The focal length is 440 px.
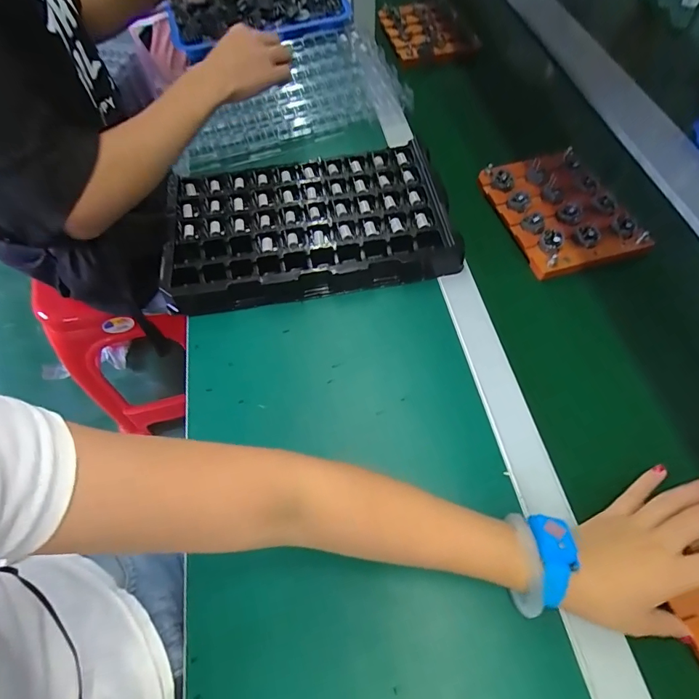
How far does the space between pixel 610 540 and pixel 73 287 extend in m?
0.794

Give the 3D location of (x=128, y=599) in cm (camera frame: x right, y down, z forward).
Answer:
(-19.7, 22.2, 39.2)

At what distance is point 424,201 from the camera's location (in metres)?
0.546

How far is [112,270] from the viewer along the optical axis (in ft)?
2.336

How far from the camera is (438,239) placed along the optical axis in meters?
0.522

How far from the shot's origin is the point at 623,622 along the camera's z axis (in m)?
0.311

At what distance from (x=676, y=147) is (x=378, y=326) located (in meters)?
1.011

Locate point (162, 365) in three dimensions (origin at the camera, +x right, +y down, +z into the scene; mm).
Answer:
(-567, 50, 1339)

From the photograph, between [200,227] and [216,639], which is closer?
[216,639]

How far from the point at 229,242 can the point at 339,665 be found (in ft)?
1.452

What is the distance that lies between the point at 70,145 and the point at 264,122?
27.7cm

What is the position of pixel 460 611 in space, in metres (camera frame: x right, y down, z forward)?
(0.085, 0.200, 0.338)

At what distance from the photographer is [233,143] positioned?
61.9 centimetres

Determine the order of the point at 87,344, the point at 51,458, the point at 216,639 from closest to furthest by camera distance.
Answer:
the point at 51,458 < the point at 216,639 < the point at 87,344

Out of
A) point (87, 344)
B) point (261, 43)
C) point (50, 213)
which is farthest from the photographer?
point (87, 344)

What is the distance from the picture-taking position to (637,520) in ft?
1.101

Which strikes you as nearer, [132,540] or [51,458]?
[51,458]

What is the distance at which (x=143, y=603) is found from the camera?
402 millimetres

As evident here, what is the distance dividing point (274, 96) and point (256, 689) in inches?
28.45

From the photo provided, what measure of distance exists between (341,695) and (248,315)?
365 millimetres

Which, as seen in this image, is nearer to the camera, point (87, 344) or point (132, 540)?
point (132, 540)

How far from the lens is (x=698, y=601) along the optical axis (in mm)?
346

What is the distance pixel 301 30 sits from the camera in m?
0.758
